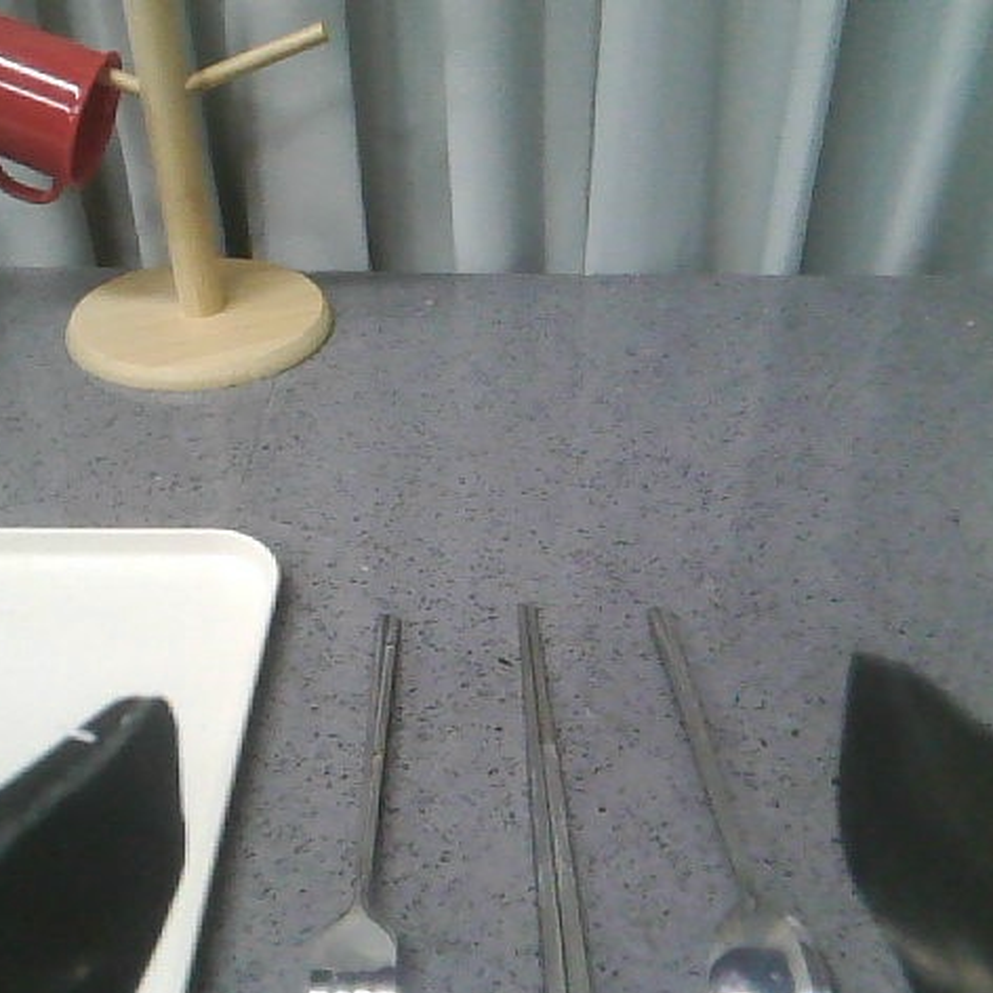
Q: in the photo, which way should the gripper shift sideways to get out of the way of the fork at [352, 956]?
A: right
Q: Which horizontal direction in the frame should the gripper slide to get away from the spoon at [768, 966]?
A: left
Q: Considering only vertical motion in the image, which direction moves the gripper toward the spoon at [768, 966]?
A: down
